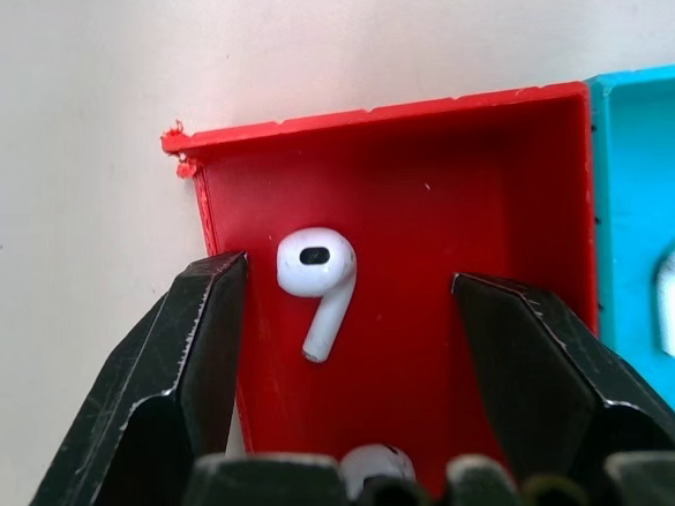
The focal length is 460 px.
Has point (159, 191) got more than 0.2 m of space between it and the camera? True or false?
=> False
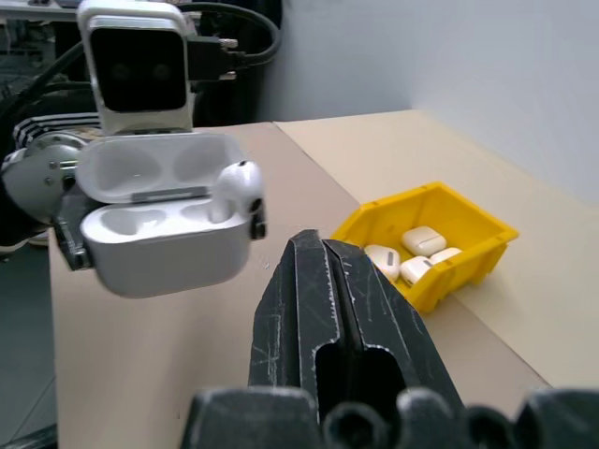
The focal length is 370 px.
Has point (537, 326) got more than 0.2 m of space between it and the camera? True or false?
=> True
